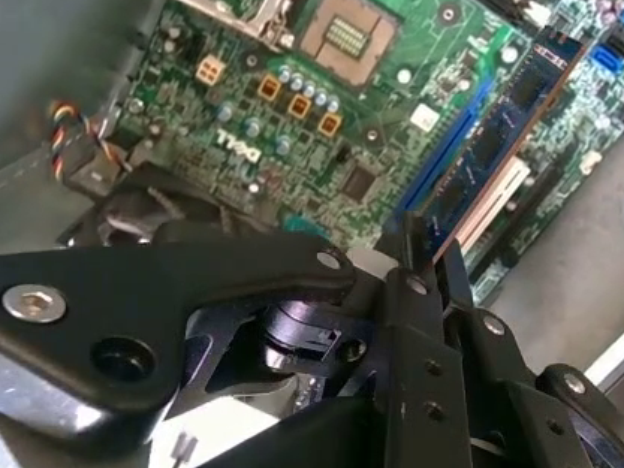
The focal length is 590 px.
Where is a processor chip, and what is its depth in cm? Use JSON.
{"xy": [349, 32], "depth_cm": 30.7}
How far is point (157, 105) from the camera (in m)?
0.325
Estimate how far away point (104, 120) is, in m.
0.323
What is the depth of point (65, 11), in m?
0.220
